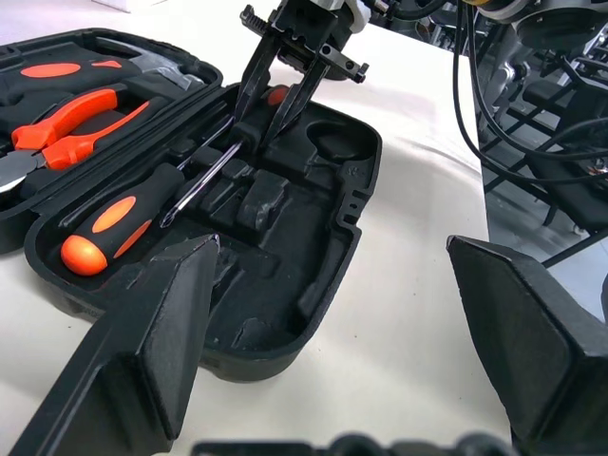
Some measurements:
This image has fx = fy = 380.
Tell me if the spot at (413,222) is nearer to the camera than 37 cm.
Yes

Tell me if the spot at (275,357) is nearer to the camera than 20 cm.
Yes

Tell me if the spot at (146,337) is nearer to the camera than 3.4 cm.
No

